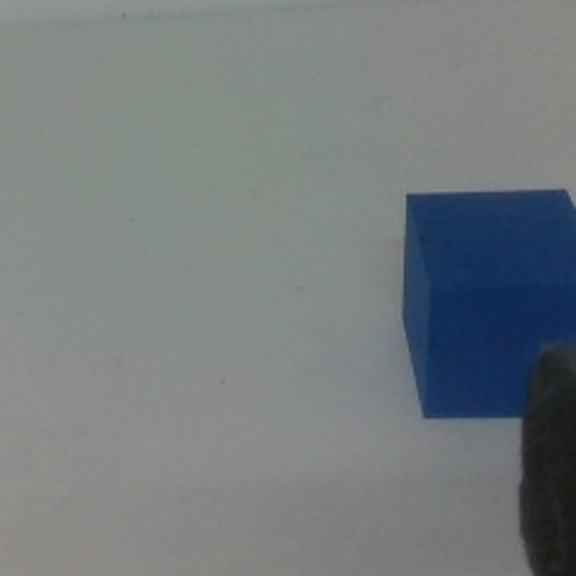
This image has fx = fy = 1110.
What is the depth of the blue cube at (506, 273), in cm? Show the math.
Actual size ~ 6.6 cm
Edge pixels: (504, 194), (510, 415)
Size in pixels = sqrt((510 - 504)**2 + (415 - 194)**2) = 221 px
Distance from the camera = focal length * actual size / size in pixels = 1110 * 6.6 / 221 = 33.1 cm
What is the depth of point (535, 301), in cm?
30.9
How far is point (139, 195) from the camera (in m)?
0.468
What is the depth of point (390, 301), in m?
0.391
